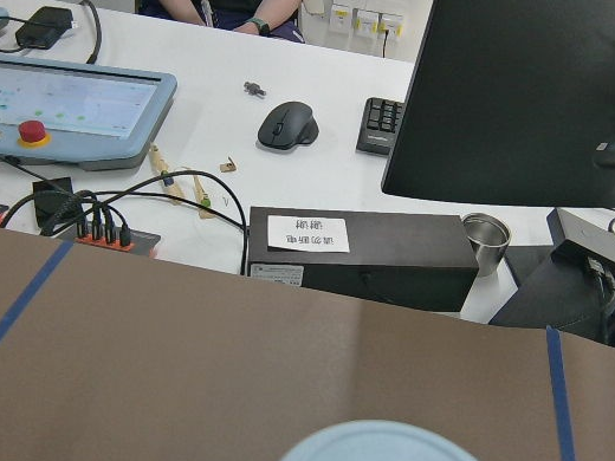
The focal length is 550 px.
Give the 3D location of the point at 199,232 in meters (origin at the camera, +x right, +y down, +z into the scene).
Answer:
(-0.123, 0.002, 0.628)

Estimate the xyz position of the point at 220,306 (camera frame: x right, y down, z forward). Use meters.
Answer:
(-0.067, 0.058, 0.420)

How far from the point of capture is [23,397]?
1.157 feet

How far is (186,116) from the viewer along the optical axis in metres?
0.80

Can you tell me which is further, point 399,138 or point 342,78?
point 342,78

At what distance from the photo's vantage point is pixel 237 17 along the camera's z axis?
1.53 meters

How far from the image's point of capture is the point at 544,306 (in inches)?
21.16

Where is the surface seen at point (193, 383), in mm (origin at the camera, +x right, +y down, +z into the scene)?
(-77, 104, 371)

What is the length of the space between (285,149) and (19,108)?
353mm

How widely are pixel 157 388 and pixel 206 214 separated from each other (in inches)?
12.24

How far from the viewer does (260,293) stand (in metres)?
0.43

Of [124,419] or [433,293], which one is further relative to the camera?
[433,293]

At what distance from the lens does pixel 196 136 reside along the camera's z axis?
2.515 ft

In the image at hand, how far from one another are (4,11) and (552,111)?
90.3cm

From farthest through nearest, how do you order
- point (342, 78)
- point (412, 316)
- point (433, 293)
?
1. point (342, 78)
2. point (433, 293)
3. point (412, 316)

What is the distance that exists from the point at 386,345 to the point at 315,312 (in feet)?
0.20

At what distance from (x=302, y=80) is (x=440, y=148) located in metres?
0.51

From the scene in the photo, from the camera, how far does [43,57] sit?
0.89m

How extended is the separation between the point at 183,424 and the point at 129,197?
0.37 metres

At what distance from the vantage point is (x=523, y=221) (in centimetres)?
69.5

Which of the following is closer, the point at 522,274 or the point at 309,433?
the point at 309,433

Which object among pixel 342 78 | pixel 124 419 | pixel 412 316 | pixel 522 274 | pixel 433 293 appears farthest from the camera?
pixel 342 78

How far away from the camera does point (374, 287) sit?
54.0 centimetres
